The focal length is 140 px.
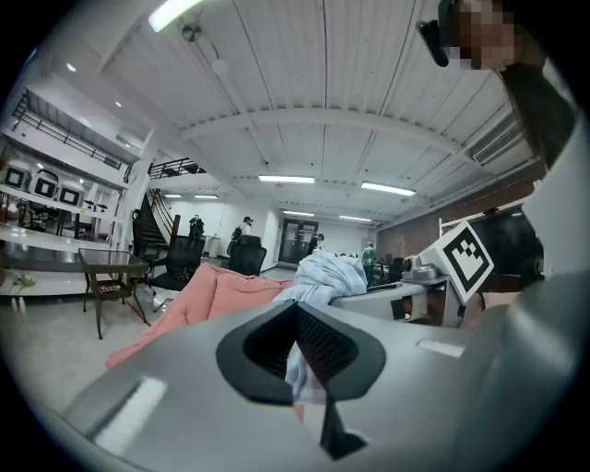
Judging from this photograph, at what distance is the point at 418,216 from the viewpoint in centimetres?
336.6

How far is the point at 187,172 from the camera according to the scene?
13.510 feet

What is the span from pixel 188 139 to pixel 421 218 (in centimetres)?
628.0

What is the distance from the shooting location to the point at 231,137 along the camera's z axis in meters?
2.262

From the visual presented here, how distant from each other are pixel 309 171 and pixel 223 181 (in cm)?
248.2

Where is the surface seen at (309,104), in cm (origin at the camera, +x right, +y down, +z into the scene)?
(20.0, -175.7, 148.6)

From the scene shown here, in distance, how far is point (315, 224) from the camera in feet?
16.117

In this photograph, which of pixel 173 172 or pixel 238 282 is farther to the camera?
pixel 173 172

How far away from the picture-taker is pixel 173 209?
14.884ft

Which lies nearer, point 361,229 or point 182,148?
point 182,148

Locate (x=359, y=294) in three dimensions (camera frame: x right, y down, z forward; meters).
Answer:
(0.071, 0.067, 0.137)

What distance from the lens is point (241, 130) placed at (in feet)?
6.765

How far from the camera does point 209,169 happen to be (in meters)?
3.062

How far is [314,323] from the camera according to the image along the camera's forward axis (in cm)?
7.9

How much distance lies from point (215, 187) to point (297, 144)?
3554 millimetres

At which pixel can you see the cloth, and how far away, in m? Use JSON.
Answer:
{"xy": [323, 274], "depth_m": 0.152}

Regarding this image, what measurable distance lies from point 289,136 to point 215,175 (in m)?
2.366

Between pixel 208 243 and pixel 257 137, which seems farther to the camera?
pixel 208 243
